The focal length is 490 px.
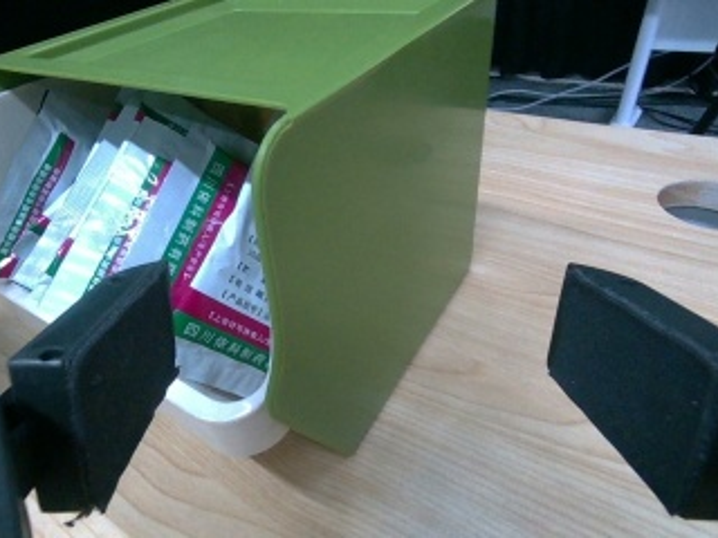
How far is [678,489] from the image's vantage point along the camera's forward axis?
0.07m

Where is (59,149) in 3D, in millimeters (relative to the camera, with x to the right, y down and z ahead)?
(-103, -42, 159)

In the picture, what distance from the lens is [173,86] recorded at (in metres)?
0.11

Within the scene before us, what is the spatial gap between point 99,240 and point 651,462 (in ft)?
0.48

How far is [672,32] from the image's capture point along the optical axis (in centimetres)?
141.3

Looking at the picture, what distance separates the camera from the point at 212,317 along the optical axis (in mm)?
136

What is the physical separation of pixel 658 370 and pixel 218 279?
0.10m

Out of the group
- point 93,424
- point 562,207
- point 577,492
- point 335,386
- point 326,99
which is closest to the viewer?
point 93,424

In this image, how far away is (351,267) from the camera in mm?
130

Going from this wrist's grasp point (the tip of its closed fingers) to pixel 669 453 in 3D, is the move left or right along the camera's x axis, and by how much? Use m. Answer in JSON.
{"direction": "right", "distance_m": 0.044}

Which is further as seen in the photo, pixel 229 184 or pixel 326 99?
pixel 229 184

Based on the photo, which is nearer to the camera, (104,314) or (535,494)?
(104,314)

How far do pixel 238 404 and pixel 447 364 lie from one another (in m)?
0.11

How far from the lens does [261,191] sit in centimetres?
8.7

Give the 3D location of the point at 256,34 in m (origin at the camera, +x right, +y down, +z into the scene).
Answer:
(-0.035, -0.079, 0.161)

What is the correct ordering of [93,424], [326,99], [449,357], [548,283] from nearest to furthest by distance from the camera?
[93,424] < [326,99] < [449,357] < [548,283]

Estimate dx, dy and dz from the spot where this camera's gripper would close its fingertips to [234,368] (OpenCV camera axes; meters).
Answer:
(-0.035, 0.023, 0.028)

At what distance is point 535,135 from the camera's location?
35.7cm

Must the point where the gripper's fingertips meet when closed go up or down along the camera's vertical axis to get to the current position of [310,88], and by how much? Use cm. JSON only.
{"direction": "up", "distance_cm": 4.4}

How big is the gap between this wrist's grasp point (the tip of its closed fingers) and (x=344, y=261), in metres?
0.01

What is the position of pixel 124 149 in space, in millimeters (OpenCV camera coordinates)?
(-72, -37, 143)

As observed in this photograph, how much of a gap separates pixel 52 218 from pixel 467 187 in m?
0.16

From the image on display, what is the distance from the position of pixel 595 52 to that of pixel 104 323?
2.10 metres

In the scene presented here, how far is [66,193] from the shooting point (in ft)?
0.52

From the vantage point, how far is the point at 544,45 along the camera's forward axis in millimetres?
1899

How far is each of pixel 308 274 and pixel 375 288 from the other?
4.2 cm

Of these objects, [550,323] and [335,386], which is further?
[550,323]
